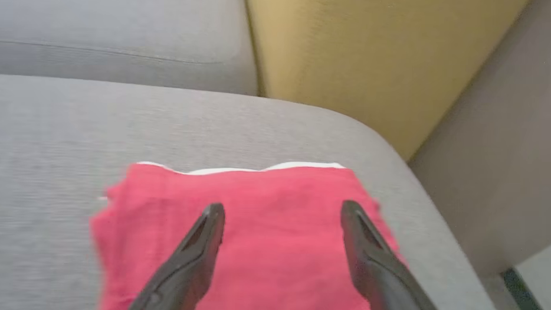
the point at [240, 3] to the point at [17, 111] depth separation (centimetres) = 44.1
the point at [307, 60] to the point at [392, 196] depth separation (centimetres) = 15.9
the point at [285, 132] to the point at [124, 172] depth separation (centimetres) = 9.4
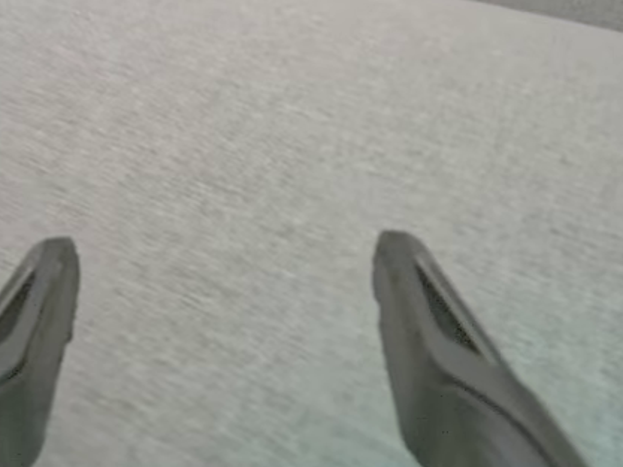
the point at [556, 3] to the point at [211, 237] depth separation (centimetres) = 26.9
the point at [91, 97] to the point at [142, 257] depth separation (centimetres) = 4.3
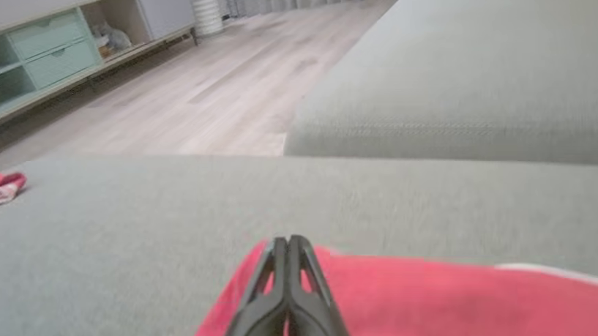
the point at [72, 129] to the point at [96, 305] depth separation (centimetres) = 159.4
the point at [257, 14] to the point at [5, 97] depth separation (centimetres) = 191.9
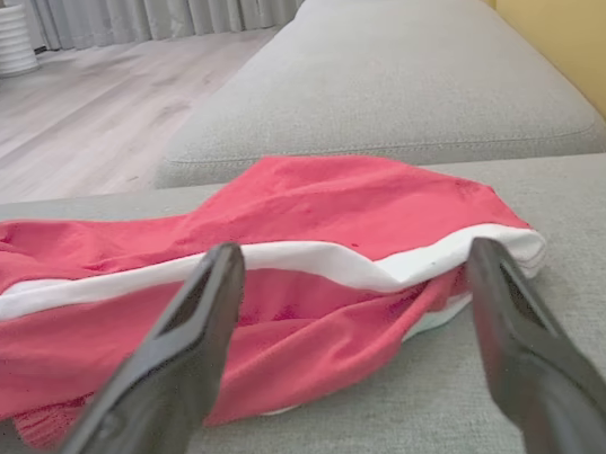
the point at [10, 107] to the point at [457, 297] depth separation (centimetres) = 227.1
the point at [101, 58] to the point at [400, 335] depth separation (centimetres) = 317.4
